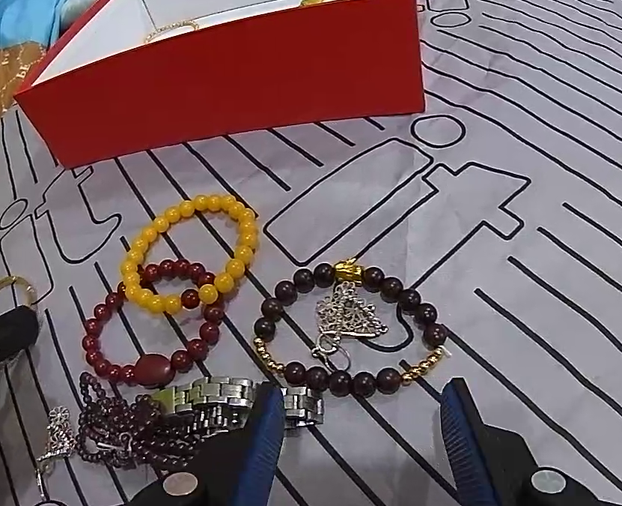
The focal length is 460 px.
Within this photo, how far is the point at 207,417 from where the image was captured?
0.469ft

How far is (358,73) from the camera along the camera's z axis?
0.20 metres

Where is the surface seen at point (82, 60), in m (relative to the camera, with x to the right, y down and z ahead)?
(-0.164, -0.137, 0.281)

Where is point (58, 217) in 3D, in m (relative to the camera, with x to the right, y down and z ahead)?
(-0.149, -0.022, 0.244)

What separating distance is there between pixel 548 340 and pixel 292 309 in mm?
93

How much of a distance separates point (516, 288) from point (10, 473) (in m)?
0.23

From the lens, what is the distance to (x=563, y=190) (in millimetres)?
170

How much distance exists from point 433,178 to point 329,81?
0.07m

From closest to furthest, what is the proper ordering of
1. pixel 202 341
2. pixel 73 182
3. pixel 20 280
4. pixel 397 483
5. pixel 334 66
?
1. pixel 397 483
2. pixel 202 341
3. pixel 334 66
4. pixel 20 280
5. pixel 73 182

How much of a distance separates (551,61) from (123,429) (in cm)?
27.1

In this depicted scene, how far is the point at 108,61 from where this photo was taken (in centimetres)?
20.1

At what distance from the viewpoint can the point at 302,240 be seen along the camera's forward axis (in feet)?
0.62

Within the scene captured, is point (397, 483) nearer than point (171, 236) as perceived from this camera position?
Yes

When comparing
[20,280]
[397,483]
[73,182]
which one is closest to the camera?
[397,483]

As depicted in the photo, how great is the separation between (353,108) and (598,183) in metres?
0.12

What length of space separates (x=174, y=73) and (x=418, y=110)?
0.393 ft

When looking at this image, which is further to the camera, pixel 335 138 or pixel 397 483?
pixel 335 138

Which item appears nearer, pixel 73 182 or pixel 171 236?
pixel 171 236

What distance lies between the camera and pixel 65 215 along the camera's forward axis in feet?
0.80

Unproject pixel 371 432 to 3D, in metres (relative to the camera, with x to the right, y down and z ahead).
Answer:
(0.019, 0.057, 0.139)

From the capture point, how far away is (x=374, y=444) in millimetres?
136

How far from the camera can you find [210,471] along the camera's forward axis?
0.08 m

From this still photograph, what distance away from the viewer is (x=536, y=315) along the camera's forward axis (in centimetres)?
14.5
